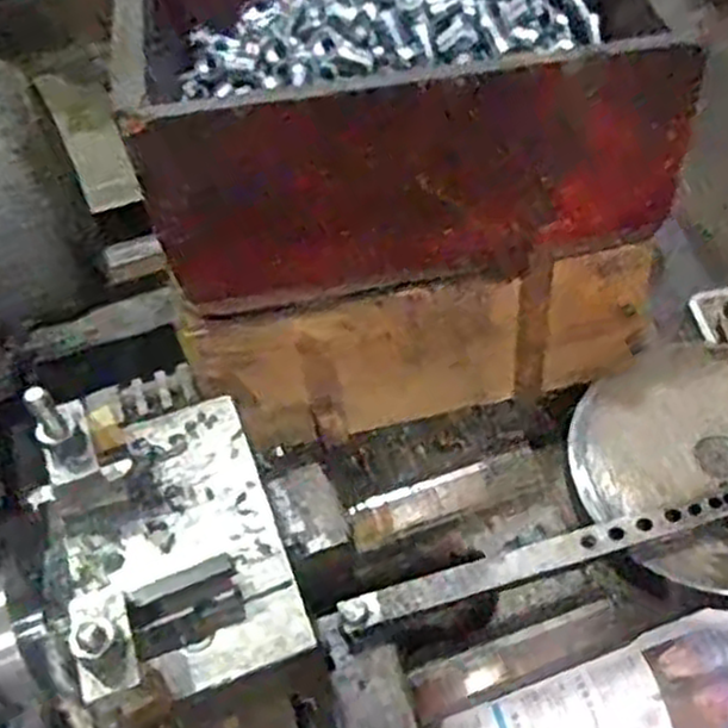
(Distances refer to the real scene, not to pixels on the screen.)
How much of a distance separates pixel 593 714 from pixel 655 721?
0.136 feet

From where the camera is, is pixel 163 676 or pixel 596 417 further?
pixel 596 417

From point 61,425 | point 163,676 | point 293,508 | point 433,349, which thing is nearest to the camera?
point 163,676

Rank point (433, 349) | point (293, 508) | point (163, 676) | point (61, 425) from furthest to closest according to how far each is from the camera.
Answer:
1. point (433, 349)
2. point (293, 508)
3. point (61, 425)
4. point (163, 676)

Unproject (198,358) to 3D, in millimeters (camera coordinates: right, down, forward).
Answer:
(-119, -2, 671)

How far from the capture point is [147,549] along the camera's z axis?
500 mm

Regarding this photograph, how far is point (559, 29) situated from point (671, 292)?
31.8 centimetres

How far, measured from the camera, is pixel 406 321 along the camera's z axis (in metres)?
0.691

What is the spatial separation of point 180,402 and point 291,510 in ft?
0.336

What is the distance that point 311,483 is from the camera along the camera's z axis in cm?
57.7

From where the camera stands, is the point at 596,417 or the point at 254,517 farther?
the point at 596,417

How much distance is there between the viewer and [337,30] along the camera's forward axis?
63.6cm

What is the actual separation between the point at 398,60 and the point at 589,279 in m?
0.205

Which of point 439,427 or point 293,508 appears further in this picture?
point 439,427

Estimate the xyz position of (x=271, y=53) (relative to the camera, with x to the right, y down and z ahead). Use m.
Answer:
(-0.062, -0.213, 0.662)

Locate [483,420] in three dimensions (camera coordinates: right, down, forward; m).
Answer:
(0.103, 0.050, 0.767)

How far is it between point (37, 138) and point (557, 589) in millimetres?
472

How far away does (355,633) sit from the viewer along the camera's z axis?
0.495 meters

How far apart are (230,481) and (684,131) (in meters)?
0.372

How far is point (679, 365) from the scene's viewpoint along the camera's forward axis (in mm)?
603

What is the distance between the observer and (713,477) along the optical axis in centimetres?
54.6

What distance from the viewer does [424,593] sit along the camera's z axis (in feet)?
1.657

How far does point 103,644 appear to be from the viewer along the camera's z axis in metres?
0.402
